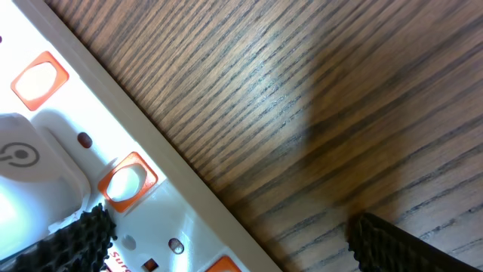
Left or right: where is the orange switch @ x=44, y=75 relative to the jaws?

The answer is left.

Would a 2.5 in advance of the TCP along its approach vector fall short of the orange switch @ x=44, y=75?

No.

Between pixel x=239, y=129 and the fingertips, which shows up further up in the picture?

Pixel x=239, y=129 is further up in the picture.

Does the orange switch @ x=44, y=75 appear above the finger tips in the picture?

Yes.

